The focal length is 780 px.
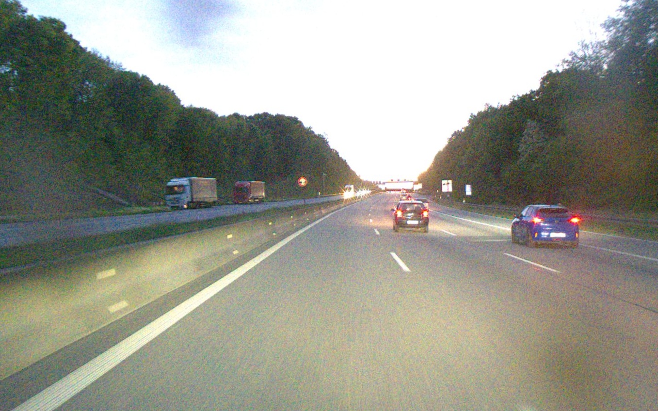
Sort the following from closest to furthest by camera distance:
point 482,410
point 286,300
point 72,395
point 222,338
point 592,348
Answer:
point 482,410
point 72,395
point 592,348
point 222,338
point 286,300

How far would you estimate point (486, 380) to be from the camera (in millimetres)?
6835

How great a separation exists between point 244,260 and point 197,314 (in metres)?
8.97

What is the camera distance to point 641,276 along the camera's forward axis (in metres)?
16.5

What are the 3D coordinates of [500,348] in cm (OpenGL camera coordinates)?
(182, -145, -825)

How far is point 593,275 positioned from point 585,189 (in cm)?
5787

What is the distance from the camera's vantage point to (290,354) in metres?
7.92

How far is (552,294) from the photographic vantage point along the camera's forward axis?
13.1 metres

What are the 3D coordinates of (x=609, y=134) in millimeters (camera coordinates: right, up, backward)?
(26029, 6242, -71523)

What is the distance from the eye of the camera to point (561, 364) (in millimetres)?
7407

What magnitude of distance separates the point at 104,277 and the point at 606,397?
6341mm

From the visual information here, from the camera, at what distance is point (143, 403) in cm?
595

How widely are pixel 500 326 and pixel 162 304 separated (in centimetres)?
491

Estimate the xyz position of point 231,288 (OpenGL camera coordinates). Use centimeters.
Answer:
(-170, -137, -1372)

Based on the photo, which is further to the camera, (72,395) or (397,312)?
(397,312)

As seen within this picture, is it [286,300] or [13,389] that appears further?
[286,300]

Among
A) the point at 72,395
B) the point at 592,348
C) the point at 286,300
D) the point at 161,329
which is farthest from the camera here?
the point at 286,300

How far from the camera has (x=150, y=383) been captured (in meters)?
6.61

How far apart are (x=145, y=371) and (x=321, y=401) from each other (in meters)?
1.88

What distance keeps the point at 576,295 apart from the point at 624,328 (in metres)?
3.41

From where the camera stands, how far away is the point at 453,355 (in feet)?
25.7

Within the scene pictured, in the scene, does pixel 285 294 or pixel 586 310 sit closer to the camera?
pixel 586 310

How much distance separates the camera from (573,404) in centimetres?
597
